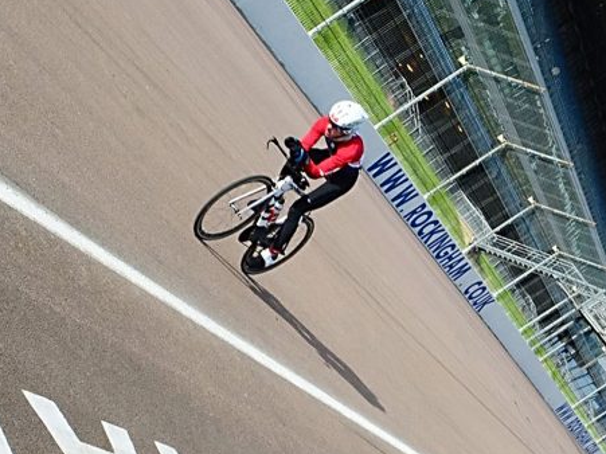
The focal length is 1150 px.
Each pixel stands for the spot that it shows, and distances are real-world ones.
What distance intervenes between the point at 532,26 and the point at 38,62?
23481 mm

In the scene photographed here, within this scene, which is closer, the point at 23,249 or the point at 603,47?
the point at 23,249

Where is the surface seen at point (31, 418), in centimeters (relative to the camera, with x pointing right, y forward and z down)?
(-114, 487, 81)

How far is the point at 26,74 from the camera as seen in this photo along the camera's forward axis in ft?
26.2

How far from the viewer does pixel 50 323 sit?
568 centimetres

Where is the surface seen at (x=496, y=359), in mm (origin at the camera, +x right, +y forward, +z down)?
(4688, 27838, 3207)

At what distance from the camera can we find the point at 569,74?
118 ft

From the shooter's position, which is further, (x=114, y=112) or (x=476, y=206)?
(x=476, y=206)

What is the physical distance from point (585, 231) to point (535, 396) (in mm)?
6910

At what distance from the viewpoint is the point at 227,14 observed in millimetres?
18935

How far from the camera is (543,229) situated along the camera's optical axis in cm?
3604

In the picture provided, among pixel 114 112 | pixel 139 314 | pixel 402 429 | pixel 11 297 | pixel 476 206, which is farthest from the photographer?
pixel 476 206

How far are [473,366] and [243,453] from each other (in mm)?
15876

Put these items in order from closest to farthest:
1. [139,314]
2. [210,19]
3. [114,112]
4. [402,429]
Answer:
[139,314] < [114,112] < [402,429] < [210,19]

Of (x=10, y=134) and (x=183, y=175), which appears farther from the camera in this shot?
(x=183, y=175)

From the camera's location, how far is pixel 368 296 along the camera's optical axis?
51.2ft

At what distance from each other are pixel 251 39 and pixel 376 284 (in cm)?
525

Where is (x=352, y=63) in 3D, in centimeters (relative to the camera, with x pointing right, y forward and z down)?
(107, 2482, -350)

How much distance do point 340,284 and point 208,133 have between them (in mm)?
3301

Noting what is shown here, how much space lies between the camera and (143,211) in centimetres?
842

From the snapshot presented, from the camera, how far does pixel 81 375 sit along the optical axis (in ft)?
18.4

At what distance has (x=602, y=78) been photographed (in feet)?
118

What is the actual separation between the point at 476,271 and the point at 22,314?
2386 centimetres
